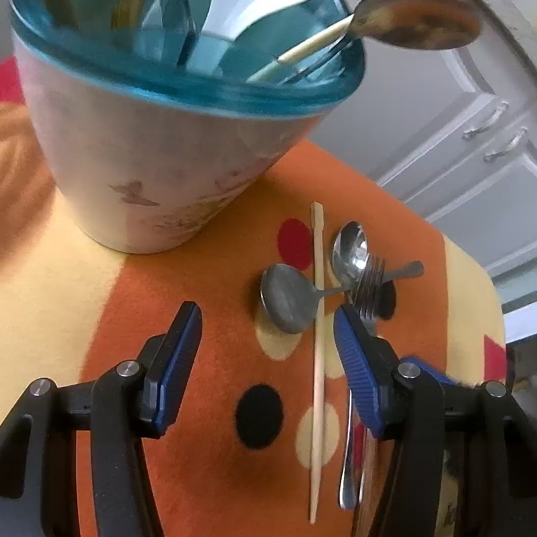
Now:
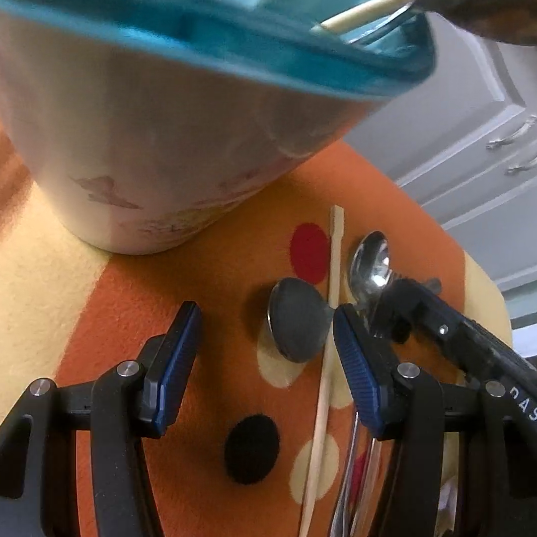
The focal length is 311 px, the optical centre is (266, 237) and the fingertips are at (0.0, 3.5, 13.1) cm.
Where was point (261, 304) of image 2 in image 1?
[256, 288]
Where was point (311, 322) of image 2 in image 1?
[301, 301]
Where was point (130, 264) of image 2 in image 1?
[143, 260]
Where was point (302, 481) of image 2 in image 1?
[307, 445]
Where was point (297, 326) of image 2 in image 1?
[288, 305]
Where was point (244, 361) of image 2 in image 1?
[245, 339]
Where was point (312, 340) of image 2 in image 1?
[304, 317]
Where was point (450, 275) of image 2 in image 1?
[431, 258]
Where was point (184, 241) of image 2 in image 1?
[189, 238]
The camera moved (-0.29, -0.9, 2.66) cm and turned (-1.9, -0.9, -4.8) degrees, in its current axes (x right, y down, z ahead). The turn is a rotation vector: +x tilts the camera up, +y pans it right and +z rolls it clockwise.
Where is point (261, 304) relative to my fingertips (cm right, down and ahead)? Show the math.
Same point in image 1: (256, 288)
Lens distortion: small
Without the rotation = (256, 288) rotated by (1.9, 0.9, 4.8) degrees = (257, 277)
Parallax in y = 277 - 304 = -27 px
Pixels from centre = 277 - 237 = 40 px
Depth = (focal length * move down - pixels from centre * move ahead) / parallax = (311 * (-0.9) - 40 * 2.66) / (-27) = (-279.9 - 106.4) / (-27) = -386.3 / (-27) = 14.3 cm
Right of the camera = (x - centre x) * depth / focal length = (261 - 266) * 14.3 / 311 = -0.2 cm
Down from the camera = (y - centre y) * depth / focal length = (304 - 237) * 14.3 / 311 = 3.1 cm
Offset = (right, down, depth) - fingertips = (-0.2, 3.1, 14.3) - (0.0, 3.5, 13.1) = (-0.2, -0.4, 1.2) cm
Between the fingers? maybe
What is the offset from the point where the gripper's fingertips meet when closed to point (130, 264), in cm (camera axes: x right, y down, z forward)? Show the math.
Same point in image 1: (143, 260)
Lens distortion: small
Without the rotation = (143, 260) rotated by (1.9, 0.9, 4.8) degrees = (148, 239)
Parallax in y = 239 - 264 = -25 px
Pixels from centre = 239 - 237 = 2 px
Depth = (focal length * move down - pixels from centre * move ahead) / parallax = (311 * (-0.9) - 2 * 2.66) / (-25) = (-279.9 - 5.32) / (-25) = -285.22 / (-25) = 11.4 cm
Right of the camera ~ -5.4 cm
Down from the camera ~ 1.1 cm
Offset = (right, down, depth) - fingertips = (-5.4, 1.1, 11.4) - (0.0, 3.5, 13.1) = (-5.4, -2.4, -1.7) cm
Between the fingers? no
